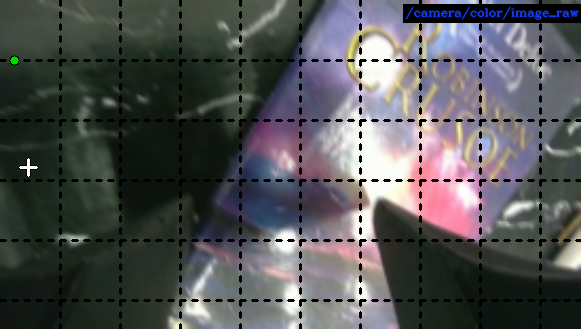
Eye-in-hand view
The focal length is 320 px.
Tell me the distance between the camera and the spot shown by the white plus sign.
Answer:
12.9cm.
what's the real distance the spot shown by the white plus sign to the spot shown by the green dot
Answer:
4.2cm.
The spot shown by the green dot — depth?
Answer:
11.9cm.
